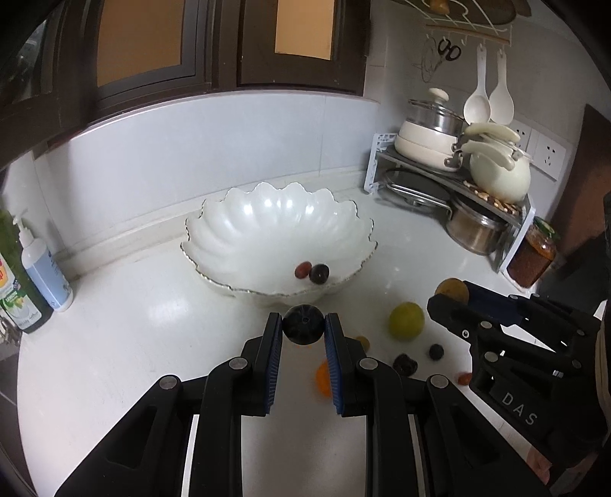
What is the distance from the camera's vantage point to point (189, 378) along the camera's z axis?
0.714ft

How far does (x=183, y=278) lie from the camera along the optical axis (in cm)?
33.4

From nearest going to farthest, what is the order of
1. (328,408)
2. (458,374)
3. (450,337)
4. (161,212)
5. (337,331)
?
1. (337,331)
2. (328,408)
3. (458,374)
4. (450,337)
5. (161,212)

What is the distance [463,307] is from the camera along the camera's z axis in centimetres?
11.3

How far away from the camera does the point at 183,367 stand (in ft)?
0.742

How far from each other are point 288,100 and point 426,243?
0.406 m

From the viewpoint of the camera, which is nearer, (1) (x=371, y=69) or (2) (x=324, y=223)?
(2) (x=324, y=223)

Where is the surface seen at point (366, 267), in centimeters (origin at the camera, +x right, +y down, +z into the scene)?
(10.5, 1.3, 37.7)

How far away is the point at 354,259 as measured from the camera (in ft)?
1.071

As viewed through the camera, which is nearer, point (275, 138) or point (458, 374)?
point (458, 374)

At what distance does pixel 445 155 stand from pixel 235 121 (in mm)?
434

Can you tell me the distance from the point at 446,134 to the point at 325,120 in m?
0.276

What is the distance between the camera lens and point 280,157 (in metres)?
0.460

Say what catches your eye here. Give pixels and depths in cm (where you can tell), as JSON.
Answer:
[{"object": "pot rack", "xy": [458, 190]}, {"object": "dark plum", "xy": [319, 273], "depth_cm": 31.8}, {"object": "jar", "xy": [532, 258]}, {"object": "white scalloped bowl", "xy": [244, 226], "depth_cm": 41.8}, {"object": "dark round fruit", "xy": [303, 327], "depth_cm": 11.6}, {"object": "green-yellow fruit", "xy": [405, 325], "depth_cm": 25.4}]

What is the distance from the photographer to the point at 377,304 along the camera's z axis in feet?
1.045

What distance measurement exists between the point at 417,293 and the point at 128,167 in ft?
1.707

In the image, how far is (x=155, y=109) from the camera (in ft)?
0.869

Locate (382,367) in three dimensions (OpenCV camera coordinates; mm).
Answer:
(28, 37, 72)
